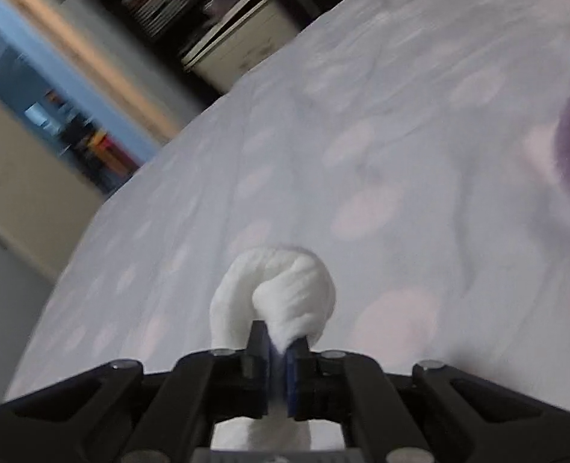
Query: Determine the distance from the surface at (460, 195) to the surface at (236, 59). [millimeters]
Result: 2050 millimeters
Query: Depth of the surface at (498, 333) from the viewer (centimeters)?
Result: 20.6 centimeters
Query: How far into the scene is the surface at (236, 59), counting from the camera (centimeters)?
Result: 213.0 centimeters
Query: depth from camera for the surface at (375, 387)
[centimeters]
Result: 8.1 centimeters
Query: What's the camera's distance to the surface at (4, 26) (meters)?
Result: 2.824 meters
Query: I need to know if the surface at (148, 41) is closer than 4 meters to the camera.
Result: yes
